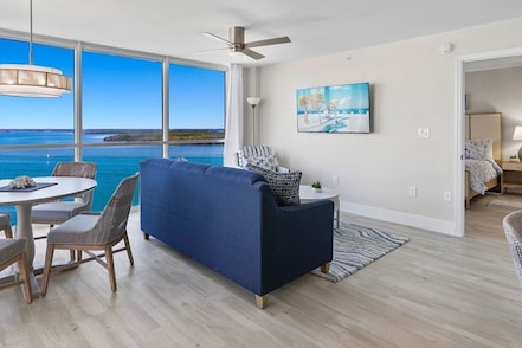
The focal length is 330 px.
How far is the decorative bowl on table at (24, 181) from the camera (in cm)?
262.3
